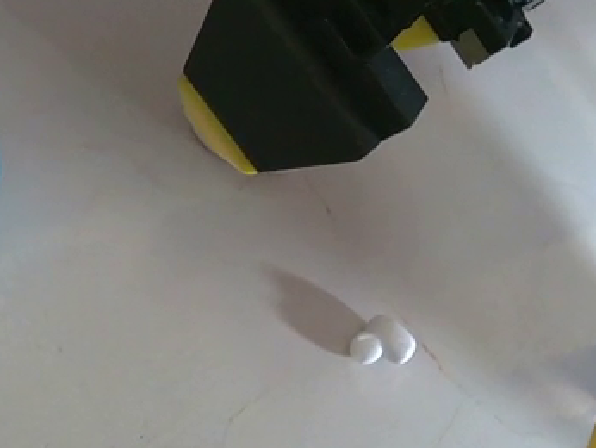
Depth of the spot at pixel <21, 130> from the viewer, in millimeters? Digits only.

224

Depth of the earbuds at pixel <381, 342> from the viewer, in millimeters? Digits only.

271

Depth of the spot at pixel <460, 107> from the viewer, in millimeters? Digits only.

385

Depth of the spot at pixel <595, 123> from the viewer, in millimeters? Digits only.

472

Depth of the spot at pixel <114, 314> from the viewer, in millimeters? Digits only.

220

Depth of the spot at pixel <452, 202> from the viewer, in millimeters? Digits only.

348

